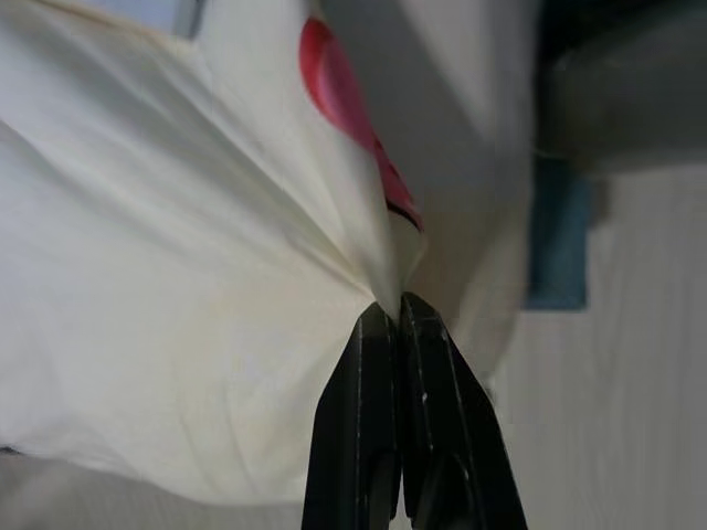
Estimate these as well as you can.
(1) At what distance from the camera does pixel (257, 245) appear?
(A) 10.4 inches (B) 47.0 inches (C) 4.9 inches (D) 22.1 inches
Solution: (C)
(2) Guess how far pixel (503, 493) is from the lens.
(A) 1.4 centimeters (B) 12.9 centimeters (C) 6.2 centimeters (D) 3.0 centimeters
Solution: (C)
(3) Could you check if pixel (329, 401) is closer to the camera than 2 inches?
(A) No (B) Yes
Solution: (A)
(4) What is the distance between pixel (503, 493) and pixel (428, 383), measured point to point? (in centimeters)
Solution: 1.9 centimeters
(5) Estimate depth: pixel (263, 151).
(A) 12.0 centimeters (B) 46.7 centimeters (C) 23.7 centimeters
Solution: (A)
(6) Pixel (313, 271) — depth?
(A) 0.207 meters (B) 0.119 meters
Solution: (B)
